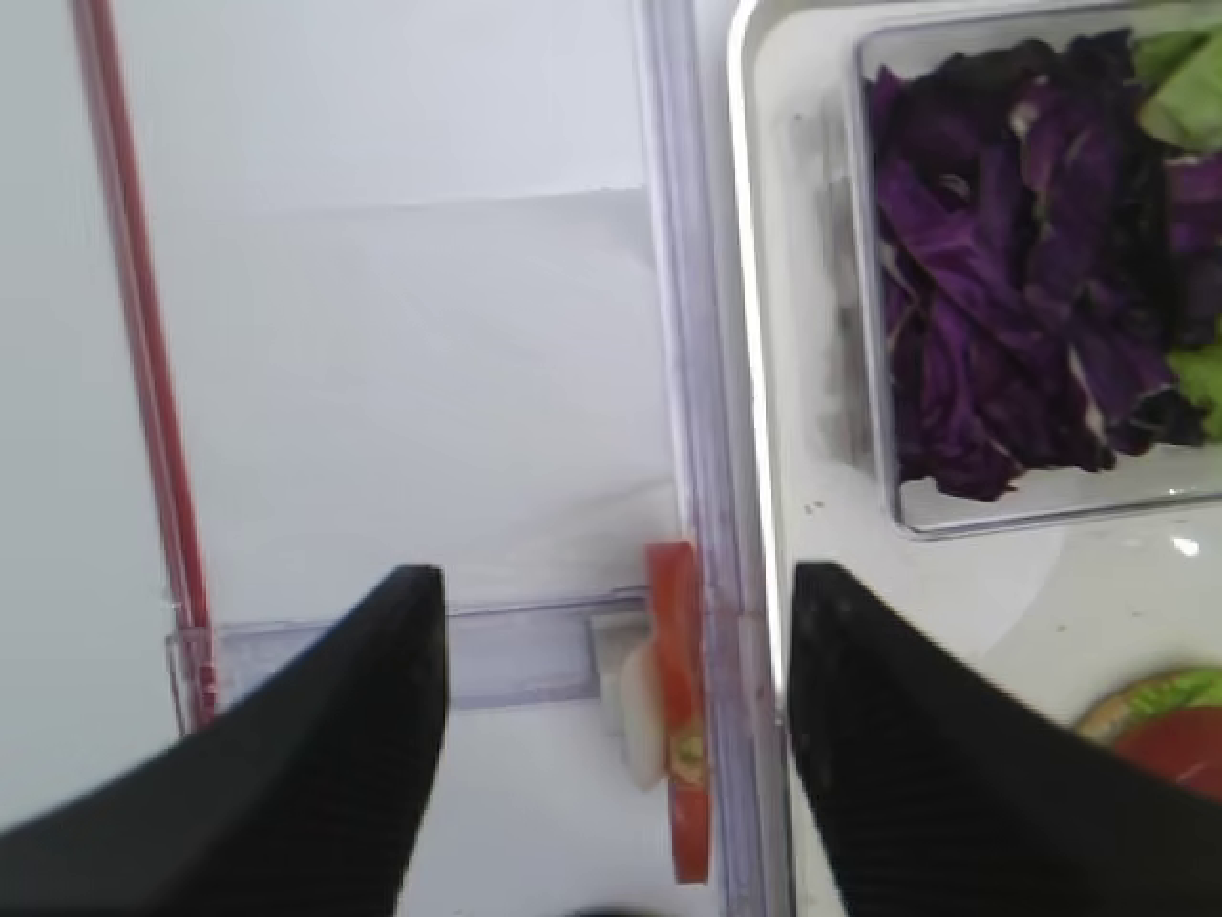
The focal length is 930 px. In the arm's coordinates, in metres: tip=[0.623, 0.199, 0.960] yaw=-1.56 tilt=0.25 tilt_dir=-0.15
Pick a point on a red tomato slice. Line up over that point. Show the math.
Red tomato slice: pixel (1177, 746)
Spot straight below the gripper: (587, 428)
Gap right in the image ≈ 0.179 m
Gap up in the image ≈ -0.095 m
Image right, in the arm's axes = (cos(yaw), sin(yaw)) = (cos(-1.56), sin(-1.56)) = (0.011, -1.000)
Image up, in the arm's axes = (-sin(yaw), cos(yaw)) = (1.000, 0.011)
Move = gap right × image right + gap up × image up = 0.179 × (0.011, -1.000) + (-0.095) × (1.000, 0.011) = (-0.093, -0.180) m
New position = tip + move = (0.623, 0.199) + (-0.093, -0.180) = (0.530, 0.019) m
Distance to move = √((-0.093)² + (-0.180)²) = 0.203 m
Lined up already (within 0.02 m)? 0.203 ≥ 0.02, so no
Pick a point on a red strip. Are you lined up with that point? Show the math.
Red strip: pixel (96, 27)
Spot straight below the gripper: (587, 428)
Gap right in the image ≈ -0.144 m
Gap up in the image ≈ 0.120 m
Image right, in the arm's axes = (cos(yaw), sin(yaw)) = (cos(-1.56), sin(-1.56)) = (0.011, -1.000)
Image up, in the arm's axes = (-sin(yaw), cos(yaw)) = (1.000, 0.011)
Move = gap right × image right + gap up × image up = -0.144 × (0.011, -1.000) + 0.120 × (1.000, 0.011) = (0.118, 0.145) m
New position = tip + move = (0.623, 0.199) + (0.118, 0.145) = (0.741, 0.344) m
Distance to move = √(0.118² + 0.145²) = 0.187 m
Lined up (within 0.02 m)? 0.187 ≥ 0.02, so no
